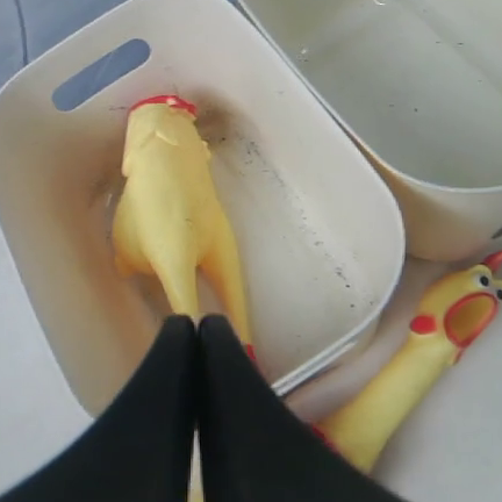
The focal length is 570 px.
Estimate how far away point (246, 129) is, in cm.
46.0
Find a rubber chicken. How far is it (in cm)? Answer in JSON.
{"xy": [172, 229], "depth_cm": 36.0}
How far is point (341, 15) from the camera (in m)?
0.479
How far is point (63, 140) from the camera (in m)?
0.411
